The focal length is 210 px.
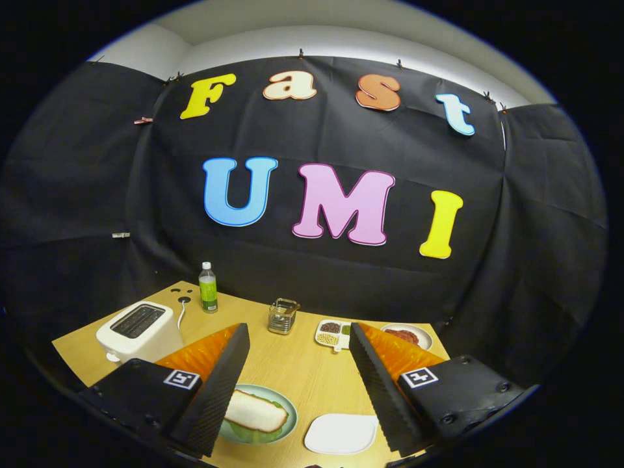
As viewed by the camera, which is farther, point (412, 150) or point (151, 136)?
point (151, 136)

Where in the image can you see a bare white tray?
(342, 433)

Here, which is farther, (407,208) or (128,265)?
(128,265)

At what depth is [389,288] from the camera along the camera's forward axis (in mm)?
764

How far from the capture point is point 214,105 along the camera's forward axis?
73.0cm

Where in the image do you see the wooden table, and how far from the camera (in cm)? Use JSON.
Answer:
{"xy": [297, 371], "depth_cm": 43.2}

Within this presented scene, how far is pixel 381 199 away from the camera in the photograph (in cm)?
72.0

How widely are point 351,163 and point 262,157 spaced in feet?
1.085

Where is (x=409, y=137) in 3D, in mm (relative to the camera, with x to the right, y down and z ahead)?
(373, -425, 676)

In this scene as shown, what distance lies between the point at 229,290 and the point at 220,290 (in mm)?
50

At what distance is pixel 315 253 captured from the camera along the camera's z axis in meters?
0.776

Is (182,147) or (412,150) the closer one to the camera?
(412,150)

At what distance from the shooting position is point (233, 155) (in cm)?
75.5

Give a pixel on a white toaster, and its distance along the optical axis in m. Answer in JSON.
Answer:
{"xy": [138, 331], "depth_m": 0.273}

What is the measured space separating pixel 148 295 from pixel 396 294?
1240 millimetres

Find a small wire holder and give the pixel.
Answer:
[283,317]

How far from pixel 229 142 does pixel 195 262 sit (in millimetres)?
617

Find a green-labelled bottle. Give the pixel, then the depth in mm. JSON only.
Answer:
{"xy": [207, 287], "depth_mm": 642}

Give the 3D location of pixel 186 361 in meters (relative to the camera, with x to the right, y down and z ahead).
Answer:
(-0.064, 0.075, 0.076)

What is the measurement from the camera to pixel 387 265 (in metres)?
0.752

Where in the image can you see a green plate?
[285,404]

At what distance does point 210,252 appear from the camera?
0.829m

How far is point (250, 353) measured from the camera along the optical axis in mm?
476
